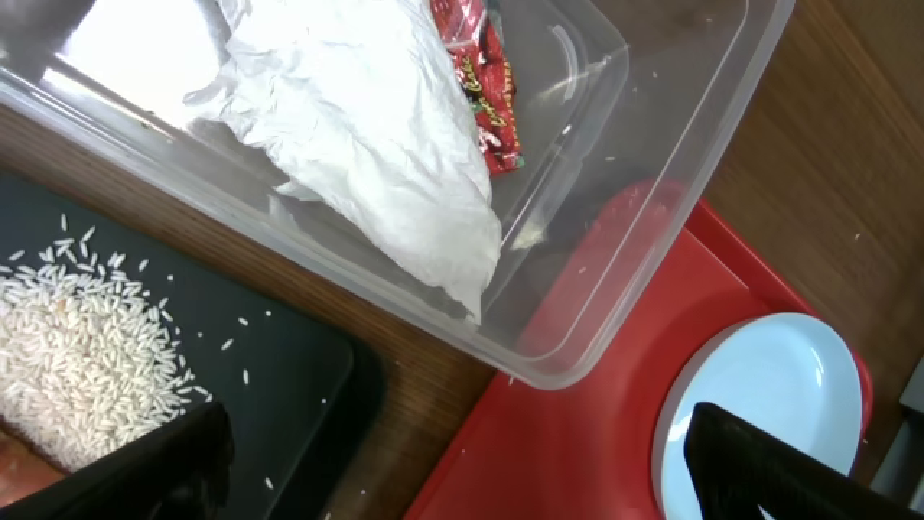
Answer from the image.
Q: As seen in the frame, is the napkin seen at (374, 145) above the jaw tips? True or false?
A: True.
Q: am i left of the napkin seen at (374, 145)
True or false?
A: False
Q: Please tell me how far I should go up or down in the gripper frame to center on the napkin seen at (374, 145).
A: The up/down move of the end effector in its own frame that lines it up with the napkin seen at (374, 145) is 0.031 meters up.
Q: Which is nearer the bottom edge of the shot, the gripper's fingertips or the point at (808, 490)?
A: The point at (808, 490) is closer to the bottom edge than the gripper's fingertips.
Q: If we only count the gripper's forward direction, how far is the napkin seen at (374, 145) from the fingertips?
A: The forward distance from the fingertips along the gripper's axis to the napkin seen at (374, 145) is 0.119 meters.
